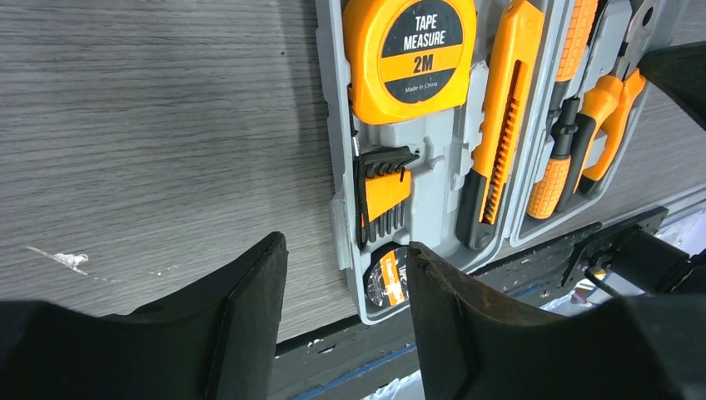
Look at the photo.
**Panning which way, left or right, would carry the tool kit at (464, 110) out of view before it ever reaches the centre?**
left

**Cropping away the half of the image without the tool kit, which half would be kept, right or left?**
right

